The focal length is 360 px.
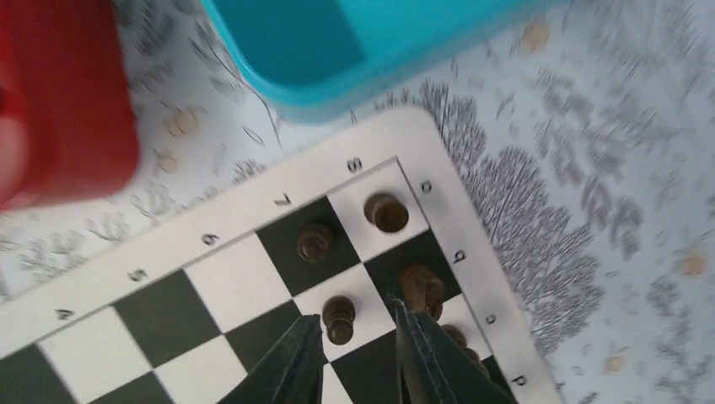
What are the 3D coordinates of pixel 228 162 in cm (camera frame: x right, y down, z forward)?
(-5.9, -2.0, 16.4)

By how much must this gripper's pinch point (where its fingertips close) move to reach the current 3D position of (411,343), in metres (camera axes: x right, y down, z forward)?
(0.009, -0.004, -0.019)

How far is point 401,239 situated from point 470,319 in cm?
5.4

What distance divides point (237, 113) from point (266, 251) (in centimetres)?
6.4

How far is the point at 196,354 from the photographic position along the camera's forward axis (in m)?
0.170

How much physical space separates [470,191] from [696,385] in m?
0.167

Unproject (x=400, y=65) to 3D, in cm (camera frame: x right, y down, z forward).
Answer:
(1.4, -4.7, 12.2)

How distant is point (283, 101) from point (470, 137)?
0.321ft

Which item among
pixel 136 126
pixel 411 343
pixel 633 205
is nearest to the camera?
pixel 411 343

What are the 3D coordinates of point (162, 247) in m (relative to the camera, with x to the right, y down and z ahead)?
(-0.090, 0.019, 0.164)

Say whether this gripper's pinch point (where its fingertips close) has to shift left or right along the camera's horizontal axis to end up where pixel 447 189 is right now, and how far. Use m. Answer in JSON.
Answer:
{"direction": "right", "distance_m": 0.040}

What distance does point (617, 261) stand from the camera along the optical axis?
18.4cm

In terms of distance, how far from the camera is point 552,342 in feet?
0.609

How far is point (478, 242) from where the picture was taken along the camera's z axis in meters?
0.175

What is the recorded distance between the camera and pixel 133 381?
0.554ft

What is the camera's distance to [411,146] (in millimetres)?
169

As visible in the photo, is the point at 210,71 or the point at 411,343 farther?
the point at 210,71

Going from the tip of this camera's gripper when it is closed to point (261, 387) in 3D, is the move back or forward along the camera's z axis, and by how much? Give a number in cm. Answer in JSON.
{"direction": "back", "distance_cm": 3.7}

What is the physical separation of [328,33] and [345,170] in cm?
6.2

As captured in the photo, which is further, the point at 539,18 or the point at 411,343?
the point at 539,18

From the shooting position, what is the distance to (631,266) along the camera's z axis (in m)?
0.185

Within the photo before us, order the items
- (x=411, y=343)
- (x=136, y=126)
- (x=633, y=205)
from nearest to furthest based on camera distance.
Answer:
(x=411, y=343), (x=136, y=126), (x=633, y=205)

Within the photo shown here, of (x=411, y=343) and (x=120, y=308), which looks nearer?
(x=411, y=343)

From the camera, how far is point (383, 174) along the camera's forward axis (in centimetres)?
16.9

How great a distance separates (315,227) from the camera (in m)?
0.159

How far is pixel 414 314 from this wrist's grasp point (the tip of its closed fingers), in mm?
15

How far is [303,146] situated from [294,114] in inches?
1.17
